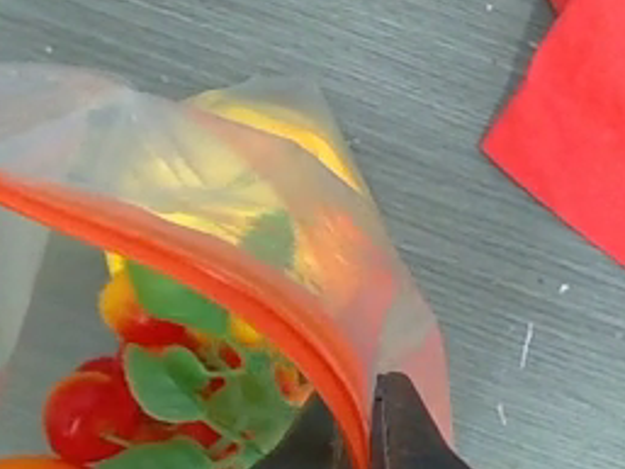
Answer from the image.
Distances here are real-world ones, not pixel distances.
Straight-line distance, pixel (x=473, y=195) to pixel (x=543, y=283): 41 mm.
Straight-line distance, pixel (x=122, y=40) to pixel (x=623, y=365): 219 mm.
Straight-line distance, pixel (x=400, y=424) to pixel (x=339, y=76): 252 mm.
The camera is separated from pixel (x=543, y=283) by 344 mm.
